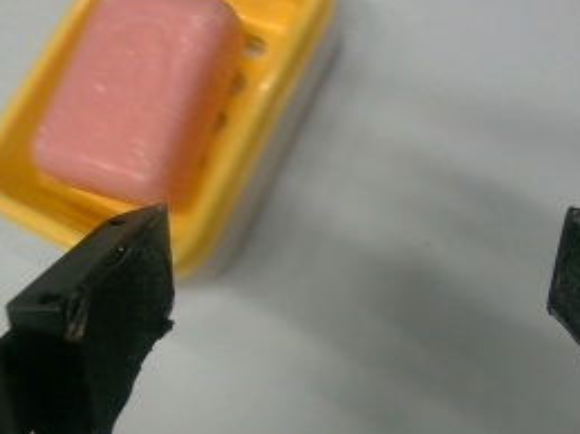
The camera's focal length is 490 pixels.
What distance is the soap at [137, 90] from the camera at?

I'd say 16.3 cm.

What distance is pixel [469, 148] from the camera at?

I'd say 17.8 cm.

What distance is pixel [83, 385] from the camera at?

I'd say 6.7 cm.

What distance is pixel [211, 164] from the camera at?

I'd say 16.7 cm.

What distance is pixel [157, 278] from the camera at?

I'd say 9.0 cm.

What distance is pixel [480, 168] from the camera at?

I'd say 17.6 cm.

